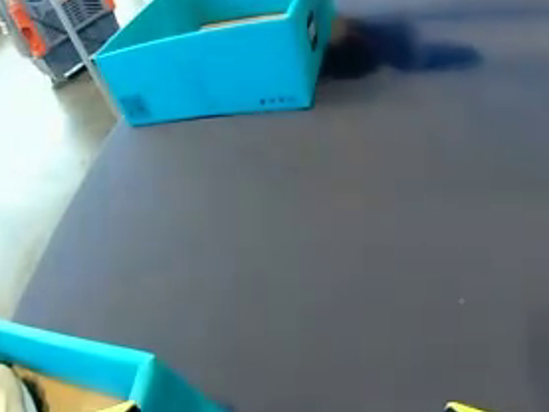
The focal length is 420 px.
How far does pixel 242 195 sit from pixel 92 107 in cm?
252.2

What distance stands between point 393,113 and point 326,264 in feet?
0.80

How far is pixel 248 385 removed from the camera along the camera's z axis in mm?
331

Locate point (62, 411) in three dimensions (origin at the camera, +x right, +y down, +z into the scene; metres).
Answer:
(-0.214, 0.196, 0.340)

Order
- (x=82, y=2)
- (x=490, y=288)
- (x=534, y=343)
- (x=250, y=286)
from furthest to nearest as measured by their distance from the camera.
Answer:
(x=82, y=2)
(x=250, y=286)
(x=490, y=288)
(x=534, y=343)

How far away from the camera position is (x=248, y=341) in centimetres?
35.9

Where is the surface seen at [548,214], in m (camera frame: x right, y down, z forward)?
(0.282, 0.002, 0.368)

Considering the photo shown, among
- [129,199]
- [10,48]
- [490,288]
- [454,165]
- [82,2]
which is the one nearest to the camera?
[490,288]

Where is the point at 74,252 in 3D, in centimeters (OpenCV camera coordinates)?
(-25.8, 5.4, 49.4)

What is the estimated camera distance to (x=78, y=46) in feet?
4.76

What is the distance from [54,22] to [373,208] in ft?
10.39

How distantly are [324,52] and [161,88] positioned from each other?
26.7 cm

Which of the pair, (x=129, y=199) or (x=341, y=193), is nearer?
(x=341, y=193)

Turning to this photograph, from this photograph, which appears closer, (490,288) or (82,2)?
(490,288)

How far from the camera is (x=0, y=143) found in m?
2.76

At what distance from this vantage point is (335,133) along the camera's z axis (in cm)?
52.1

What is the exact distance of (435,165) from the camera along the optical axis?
1.471 feet

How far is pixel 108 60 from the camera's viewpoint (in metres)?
0.55

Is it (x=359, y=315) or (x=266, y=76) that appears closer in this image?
(x=359, y=315)

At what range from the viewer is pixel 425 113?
1.678ft

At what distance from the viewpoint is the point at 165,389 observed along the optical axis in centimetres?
21.8

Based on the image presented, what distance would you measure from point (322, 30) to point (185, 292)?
472 millimetres

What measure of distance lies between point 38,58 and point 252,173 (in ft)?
10.17
